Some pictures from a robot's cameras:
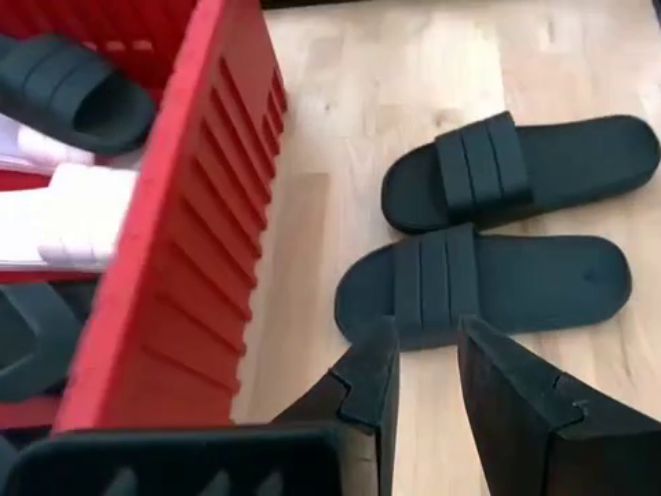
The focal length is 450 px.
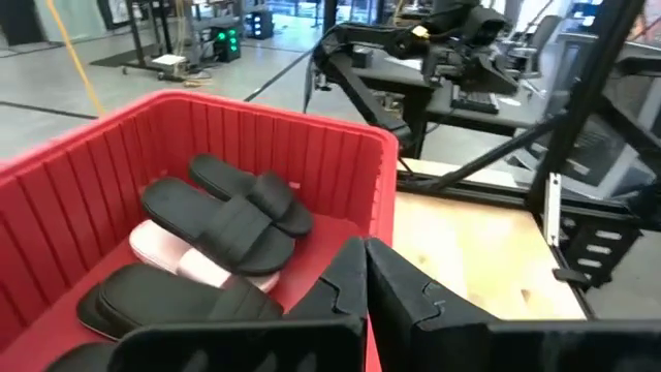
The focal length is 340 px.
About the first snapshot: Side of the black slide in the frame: right.
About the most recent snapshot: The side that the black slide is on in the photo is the left.
